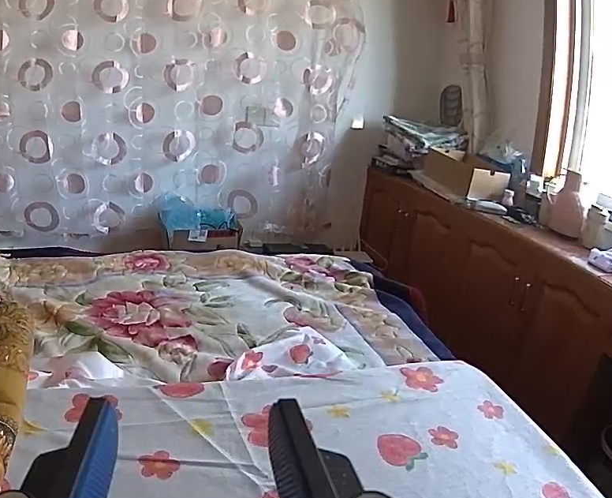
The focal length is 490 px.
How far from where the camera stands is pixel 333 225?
2.573m

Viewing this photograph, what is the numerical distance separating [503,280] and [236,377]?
1.202 m

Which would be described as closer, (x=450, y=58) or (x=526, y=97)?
(x=526, y=97)

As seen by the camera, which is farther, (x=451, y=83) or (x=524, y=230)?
(x=451, y=83)

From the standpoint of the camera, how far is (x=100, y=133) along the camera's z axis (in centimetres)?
196.6

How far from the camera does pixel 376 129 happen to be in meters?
2.491

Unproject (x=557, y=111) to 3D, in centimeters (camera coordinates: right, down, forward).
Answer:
(117.5, -62.8, 194.6)

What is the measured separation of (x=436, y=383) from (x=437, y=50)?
2.346 m

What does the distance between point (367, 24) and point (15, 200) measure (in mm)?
1909

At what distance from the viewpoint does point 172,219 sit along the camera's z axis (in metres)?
2.096

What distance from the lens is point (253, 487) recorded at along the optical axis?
37.0cm

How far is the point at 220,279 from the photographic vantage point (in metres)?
1.431

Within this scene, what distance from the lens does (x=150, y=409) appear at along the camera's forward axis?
440mm

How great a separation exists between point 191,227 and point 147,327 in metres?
1.019

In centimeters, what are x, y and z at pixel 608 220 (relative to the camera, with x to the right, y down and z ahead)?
(115.7, -13.2, 157.6)

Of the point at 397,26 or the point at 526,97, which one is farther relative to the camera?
the point at 397,26

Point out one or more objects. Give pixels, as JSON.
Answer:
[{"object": "white strawberry-and-flower printed cotton cloth", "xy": [363, 475]}]

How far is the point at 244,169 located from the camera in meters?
2.280
